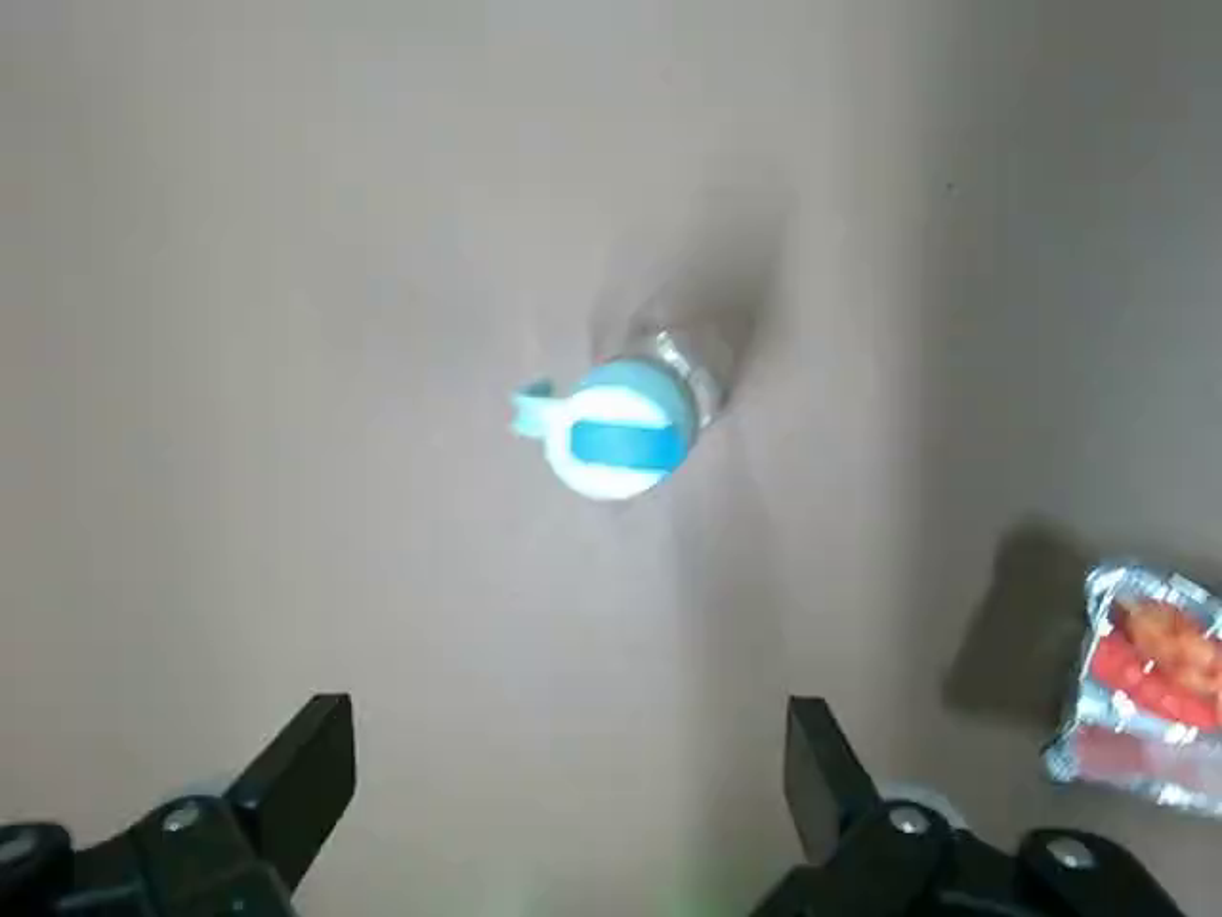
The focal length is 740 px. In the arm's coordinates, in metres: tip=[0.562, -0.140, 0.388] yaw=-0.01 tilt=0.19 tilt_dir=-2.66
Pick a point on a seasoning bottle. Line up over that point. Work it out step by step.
Seasoning bottle: at (629, 419)
Going straight down, the gripper lands at: (703, 424)
Offset right in the image ≈ -0.021 m
Offset up in the image ≈ 0.032 m
Image right, in the arm's axes = (cos(yaw), sin(yaw)) = (cos(-0.01), sin(-0.01)) = (1.000, -0.010)
Image up, in the arm's axes = (-sin(yaw), cos(yaw)) = (0.010, 1.000)
Move = offset right * image right + offset up * image up = -0.021 * (1.000, -0.010) + 0.032 * (0.010, 1.000) = (-0.021, 0.032) m
Goal = tip + move = (0.562, -0.140) + (-0.021, 0.032) = (0.541, -0.108) m
Length of the move = sqrt((-0.021)^2 + 0.032^2) = 0.038 m
Lined up before the move (within 0.02 m)? 0.038 >= 0.02, so no
